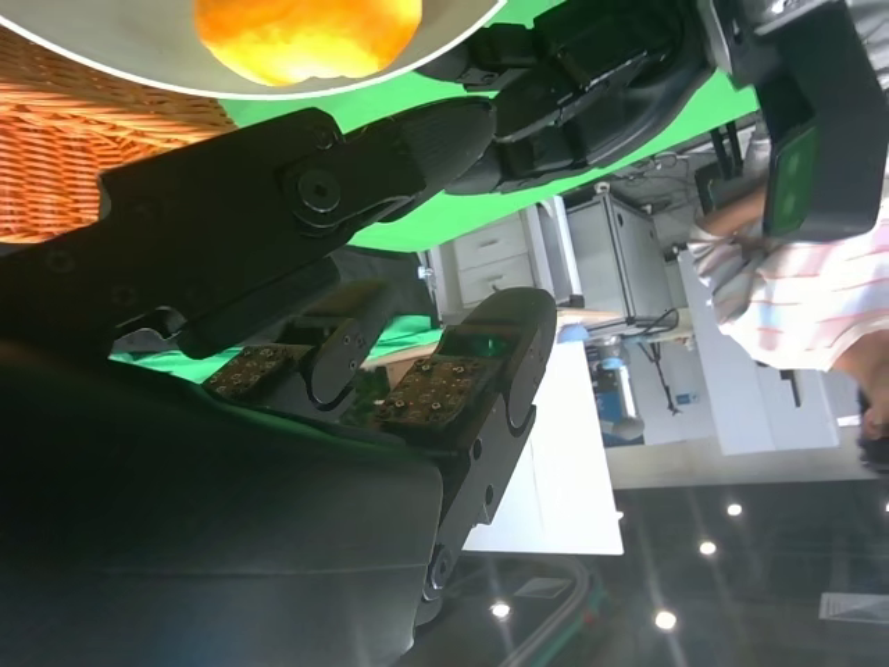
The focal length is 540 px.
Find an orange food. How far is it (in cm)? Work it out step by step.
Position in the image: (279, 42)
Edges: (203, 43), (407, 43)
Size in pixels = 407 − 203 = 204 px
Physical size ≈ 7.9 cm
Distance from the camera = focal length × physical size / size in pixels = 540 × 7.9 / 204 = 20.9 cm
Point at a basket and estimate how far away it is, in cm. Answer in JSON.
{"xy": [47, 193], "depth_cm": 36.8}
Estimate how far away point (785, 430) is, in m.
3.29
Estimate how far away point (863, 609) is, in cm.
342.8
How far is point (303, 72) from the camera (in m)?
0.21
